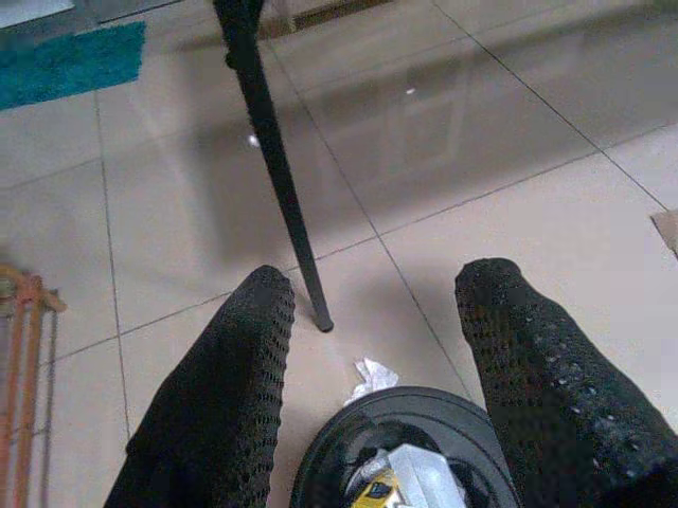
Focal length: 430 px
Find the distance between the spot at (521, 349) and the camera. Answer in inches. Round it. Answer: 3 in
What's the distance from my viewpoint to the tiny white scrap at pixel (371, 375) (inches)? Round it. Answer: 30 in
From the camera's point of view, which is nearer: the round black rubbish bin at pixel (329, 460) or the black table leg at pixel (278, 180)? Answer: The black table leg
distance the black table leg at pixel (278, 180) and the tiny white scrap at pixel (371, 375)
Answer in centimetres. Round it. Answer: 43 cm
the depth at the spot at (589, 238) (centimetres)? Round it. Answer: 86 cm
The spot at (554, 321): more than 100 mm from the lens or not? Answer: Nope
